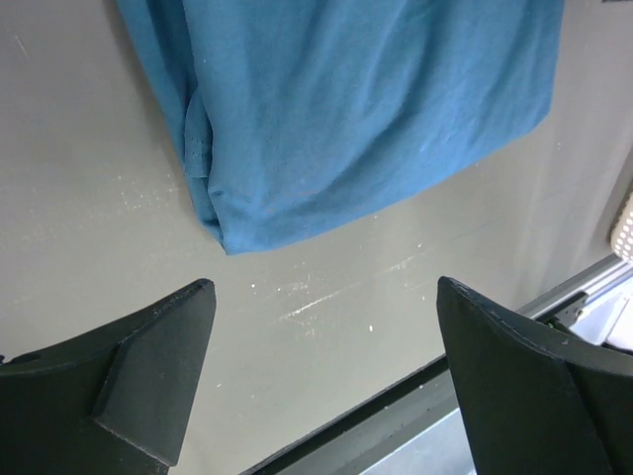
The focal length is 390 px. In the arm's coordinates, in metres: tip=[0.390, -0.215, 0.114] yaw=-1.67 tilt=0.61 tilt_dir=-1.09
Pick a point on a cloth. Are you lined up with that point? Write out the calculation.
Cloth: pixel (315, 113)
Going straight down, the gripper lands at: (255, 213)
Gap right in the picture ~ 0.028 m
Gap up in the picture ~ 0.051 m
Picture right, in the arm's axes = (cos(yaw), sin(yaw)) = (cos(-1.67), sin(-1.67)) = (-0.099, -0.995)
Picture up, in the arm's axes = (-sin(yaw), cos(yaw)) = (0.995, -0.099)
Move = gap right * picture right + gap up * picture up = 0.028 * (-0.099, -0.995) + 0.051 * (0.995, -0.099) = (0.048, -0.033) m
New position = tip + move = (0.390, -0.215) + (0.048, -0.033) = (0.438, -0.248) m
Distance to move = sqrt(0.048**2 + (-0.033)**2) = 0.058 m
Lined up (within 0.02 m)? 0.058 >= 0.02, so no
